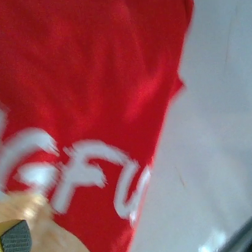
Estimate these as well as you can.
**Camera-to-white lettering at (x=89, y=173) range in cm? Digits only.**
19.7

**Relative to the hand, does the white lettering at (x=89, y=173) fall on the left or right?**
left

